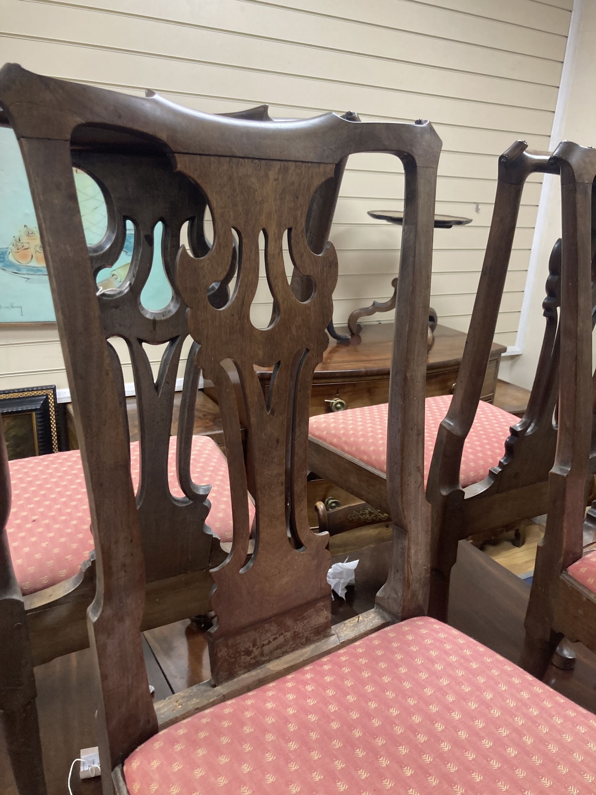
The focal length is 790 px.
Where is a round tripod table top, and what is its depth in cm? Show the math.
Position in the image: (438, 218)
Endpoints: (368, 213), (470, 223)
Size in the image = sqrt((470 - 368)^2 + (223 - 213)^2) = 102 px
Real size: about 24.9 cm
Depth = focal length * real size / size in the image = 790 * 24.9 / 102 = 192.9 cm
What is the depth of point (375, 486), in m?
1.23
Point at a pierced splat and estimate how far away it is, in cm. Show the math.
Position in the image: (268, 414)
Endpoints: (257, 164), (268, 657)
Size in the image = sqrt((268 - 257)^2 + (657 - 164)^2) = 493 px
Real size: about 47.6 cm
Depth = focal length * real size / size in the image = 790 * 47.6 / 493 = 76.3 cm
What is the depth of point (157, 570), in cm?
92.7
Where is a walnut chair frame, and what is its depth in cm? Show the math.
Position in the image: (527, 435)
Endpoints: (431, 614), (547, 153)
Size in the image = sqrt((547 - 431)^2 + (614 - 153)^2) = 475 px
Real size: about 68.8 cm
Depth = focal length * real size / size in the image = 790 * 68.8 / 475 = 114.4 cm
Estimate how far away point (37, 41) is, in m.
1.59
